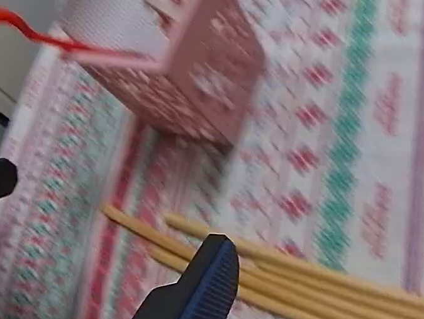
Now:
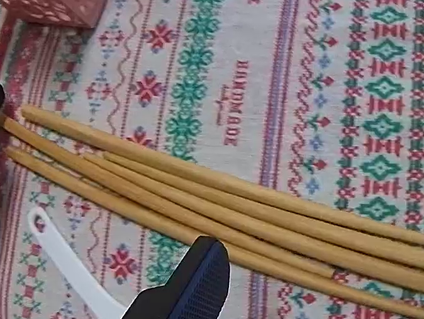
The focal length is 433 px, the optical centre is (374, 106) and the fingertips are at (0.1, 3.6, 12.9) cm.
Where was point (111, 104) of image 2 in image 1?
[260, 218]
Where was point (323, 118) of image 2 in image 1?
out of view
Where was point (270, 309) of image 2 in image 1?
out of view
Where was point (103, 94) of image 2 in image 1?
[250, 208]
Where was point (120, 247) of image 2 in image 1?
out of view
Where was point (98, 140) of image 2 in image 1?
[250, 250]
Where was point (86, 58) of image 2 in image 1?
[229, 173]
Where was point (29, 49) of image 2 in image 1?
[165, 158]
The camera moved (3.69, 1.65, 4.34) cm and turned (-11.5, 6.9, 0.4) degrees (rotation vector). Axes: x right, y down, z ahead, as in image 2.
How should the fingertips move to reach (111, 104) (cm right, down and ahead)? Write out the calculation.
Match in image 1: (260, 218)
Lens distortion: too large to triangulate
Estimated depth ≈ 18.2 cm
Right of the camera ≈ -12.8 cm
Down from the camera ≈ -0.1 cm
Offset = (right, down, depth) - fingertips = (-12.8, -0.1, 18.2) - (0.1, 3.6, 12.9) = (-12.9, -3.7, 5.3) cm
Is that point where the fingertips would close? no
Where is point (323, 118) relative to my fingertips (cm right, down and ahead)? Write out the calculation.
Match in image 1: out of view, so can't triangulate
Estimated depth ≈ 17.8 cm
Right of the camera = (x - centre x) × depth / focal length = (323 - 374) × 17.8 / 433 = -2.1 cm
Down from the camera = (y - centre y) × depth / focal length = (118 - 106) × 17.8 / 433 = 0.5 cm
Offset = (right, down, depth) - fingertips = (-2.1, 0.5, 17.8) - (0.1, 3.6, 12.9) = (-2.2, -3.1, 4.9) cm
Is that point where the fingertips would close? no
